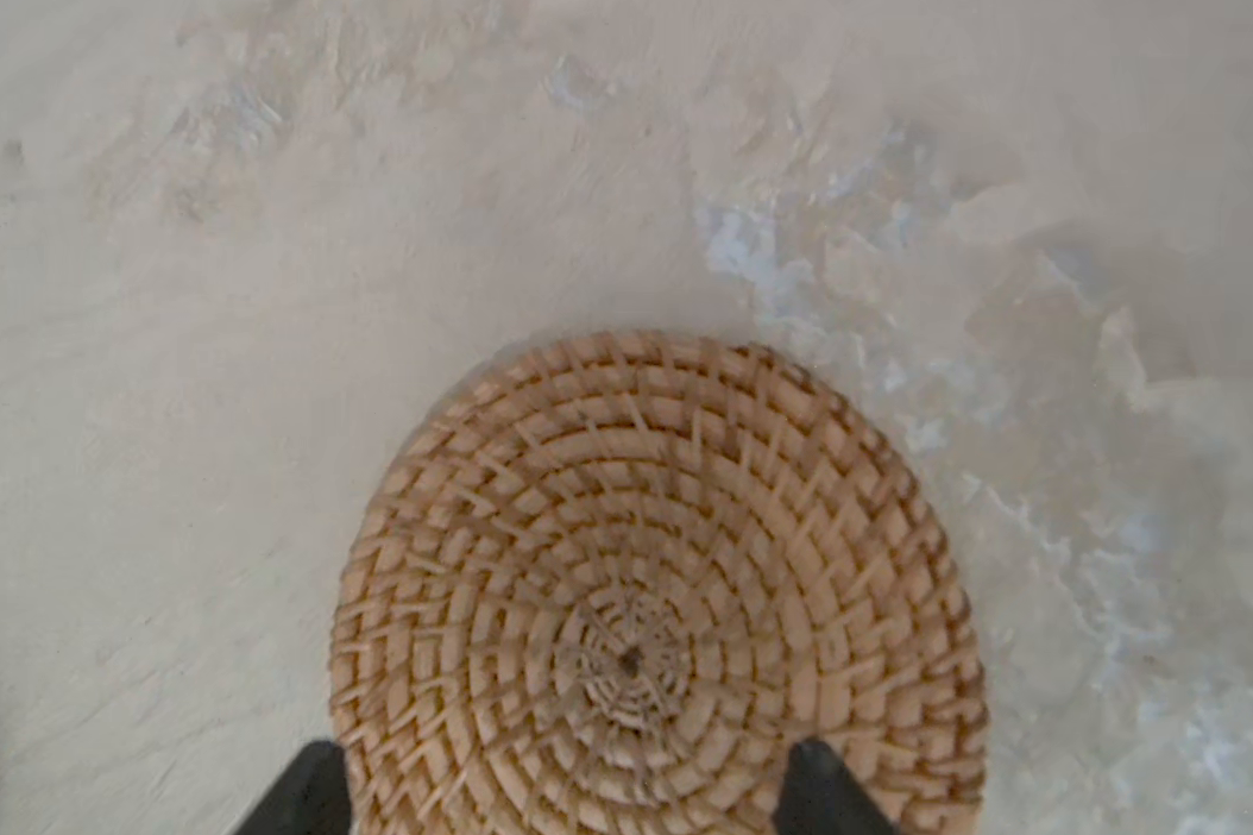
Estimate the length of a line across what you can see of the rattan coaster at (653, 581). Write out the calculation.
Physical size ~ 10.5 cm
Edge pixels: (333, 697), (981, 697)
Size in pixels = 981 - 333 = 648 px
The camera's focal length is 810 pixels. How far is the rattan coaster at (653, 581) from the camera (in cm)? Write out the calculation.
Depth = focal length * physical size / size in pixels = 810 * 10.5 / 648 = 13.1 cm
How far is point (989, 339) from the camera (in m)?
0.134
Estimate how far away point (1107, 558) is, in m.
0.125
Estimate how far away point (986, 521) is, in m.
0.129
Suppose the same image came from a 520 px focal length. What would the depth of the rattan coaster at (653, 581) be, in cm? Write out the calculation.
Depth = focal length * physical size / size in pixels = 520 * 10.5 / 648 = 8.4 cm
